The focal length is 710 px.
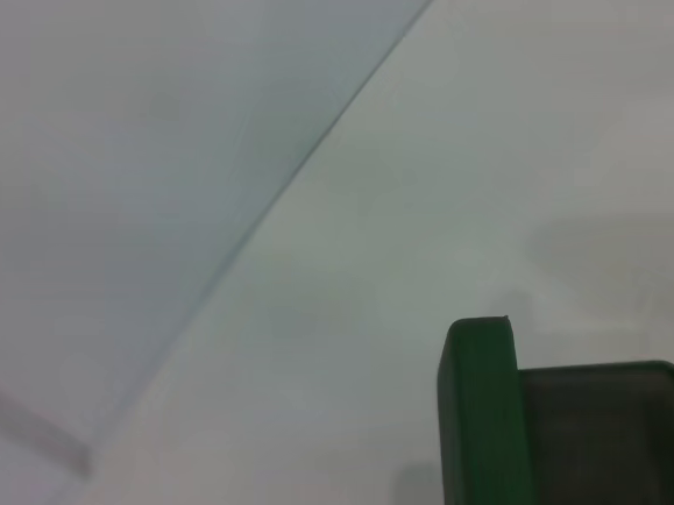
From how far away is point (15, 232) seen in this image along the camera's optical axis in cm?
37.1

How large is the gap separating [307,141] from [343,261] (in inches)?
3.67

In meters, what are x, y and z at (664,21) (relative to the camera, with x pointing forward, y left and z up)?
(0.441, -0.200, 0.142)

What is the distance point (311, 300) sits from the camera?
44.6cm

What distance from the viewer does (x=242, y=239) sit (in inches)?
18.56

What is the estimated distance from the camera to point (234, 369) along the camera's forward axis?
0.452m

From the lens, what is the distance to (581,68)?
1.467 ft

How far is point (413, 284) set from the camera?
0.415 metres

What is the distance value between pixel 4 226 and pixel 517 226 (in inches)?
10.89

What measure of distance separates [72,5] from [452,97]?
248mm

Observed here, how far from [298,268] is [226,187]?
69 millimetres

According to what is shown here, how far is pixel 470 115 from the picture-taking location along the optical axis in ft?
1.516

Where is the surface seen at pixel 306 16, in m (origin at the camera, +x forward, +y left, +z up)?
(0.445, 0.019, 0.148)

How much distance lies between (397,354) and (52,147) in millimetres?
215

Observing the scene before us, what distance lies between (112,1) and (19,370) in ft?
0.719

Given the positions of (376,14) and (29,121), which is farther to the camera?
(376,14)

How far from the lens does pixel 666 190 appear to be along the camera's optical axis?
1.249 ft

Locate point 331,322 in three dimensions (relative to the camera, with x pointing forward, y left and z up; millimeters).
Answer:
(434, 4, -43)

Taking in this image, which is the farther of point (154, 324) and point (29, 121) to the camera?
point (154, 324)

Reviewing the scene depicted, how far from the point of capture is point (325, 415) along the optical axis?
16.22 inches
